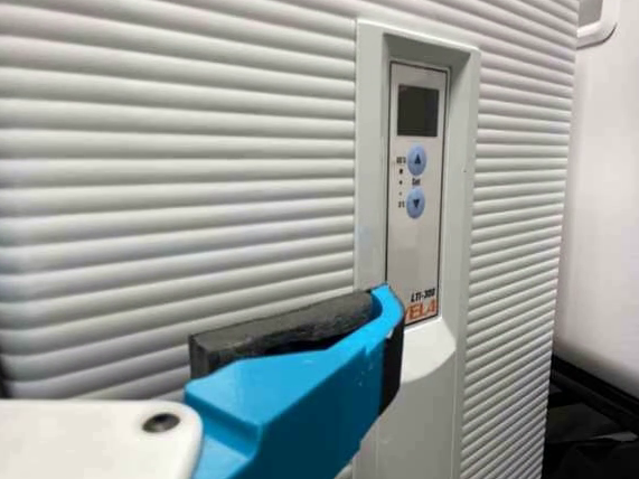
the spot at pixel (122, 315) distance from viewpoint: 0.142 meters
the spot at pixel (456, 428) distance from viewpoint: 0.259 meters
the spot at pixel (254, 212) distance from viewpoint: 0.165 meters
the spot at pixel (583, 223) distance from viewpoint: 0.344 meters
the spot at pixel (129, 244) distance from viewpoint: 0.140 meters
